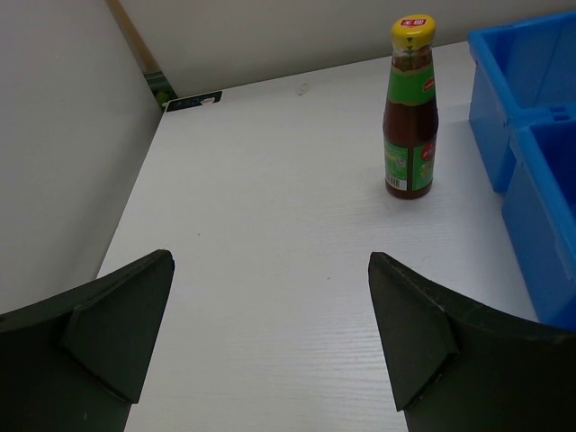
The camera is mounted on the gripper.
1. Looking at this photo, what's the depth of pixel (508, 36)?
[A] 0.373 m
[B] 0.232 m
[A]
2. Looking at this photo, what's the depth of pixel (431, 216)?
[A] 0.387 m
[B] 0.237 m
[A]
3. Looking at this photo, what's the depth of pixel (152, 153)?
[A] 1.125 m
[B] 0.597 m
[B]
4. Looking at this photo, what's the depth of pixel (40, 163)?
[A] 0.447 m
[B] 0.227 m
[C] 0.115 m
[A]
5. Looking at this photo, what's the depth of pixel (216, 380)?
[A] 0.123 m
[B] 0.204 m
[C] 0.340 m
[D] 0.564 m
[C]
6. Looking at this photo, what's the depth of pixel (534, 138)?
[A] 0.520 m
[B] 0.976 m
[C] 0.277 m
[C]
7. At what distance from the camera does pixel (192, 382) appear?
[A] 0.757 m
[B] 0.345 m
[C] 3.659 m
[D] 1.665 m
[B]
